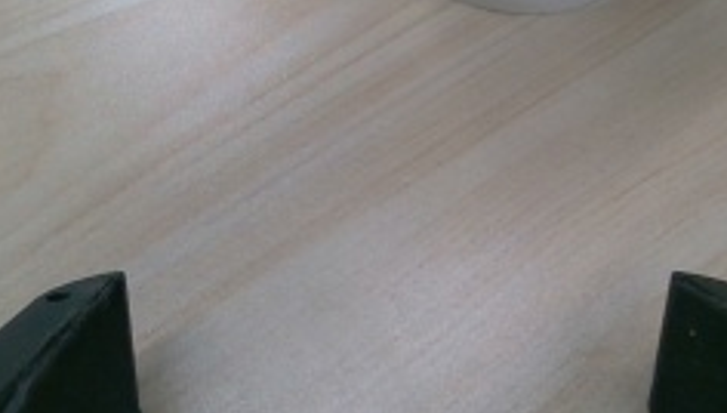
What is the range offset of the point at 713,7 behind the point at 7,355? The point at 713,7 is 3.8 inches farther back.
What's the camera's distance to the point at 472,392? I'd say 4.1 inches.
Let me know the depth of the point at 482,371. Around 4.2 inches.
